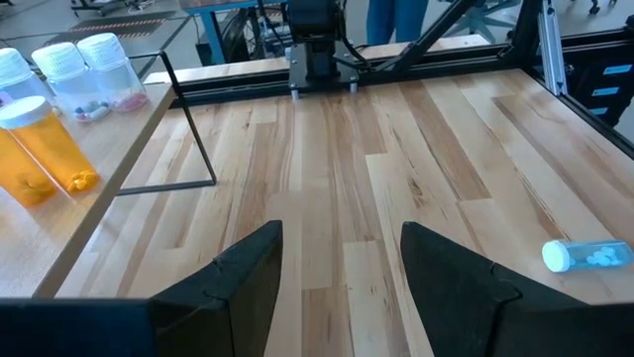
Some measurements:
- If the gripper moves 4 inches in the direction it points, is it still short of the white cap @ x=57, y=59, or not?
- Yes
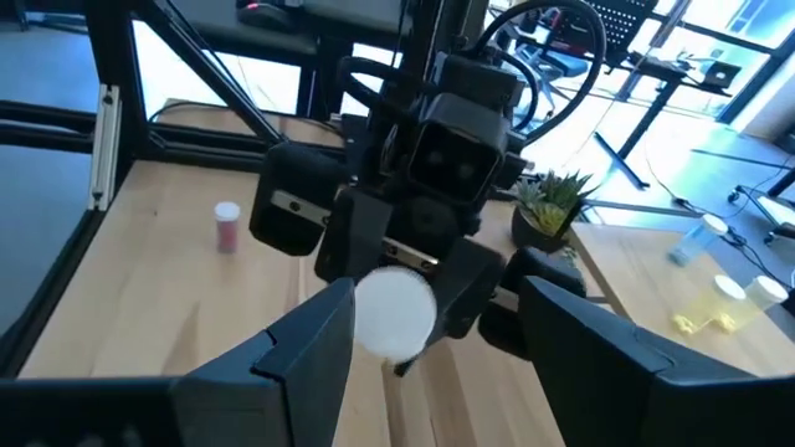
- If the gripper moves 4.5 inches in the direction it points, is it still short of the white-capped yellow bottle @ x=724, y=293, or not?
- Yes
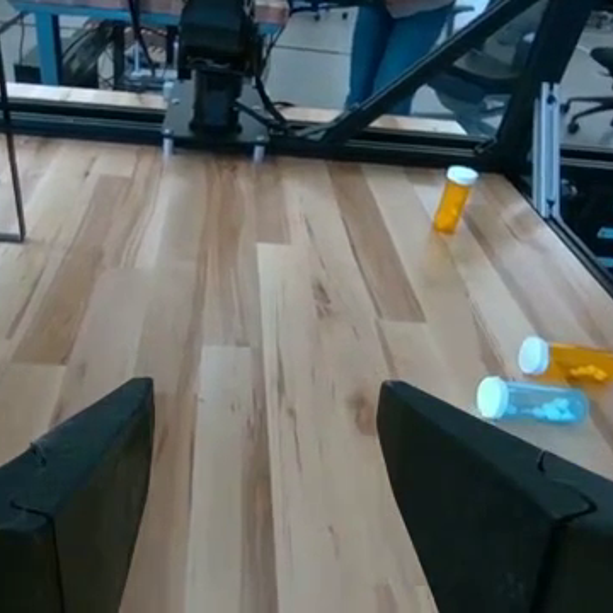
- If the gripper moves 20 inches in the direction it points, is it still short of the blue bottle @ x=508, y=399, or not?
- No
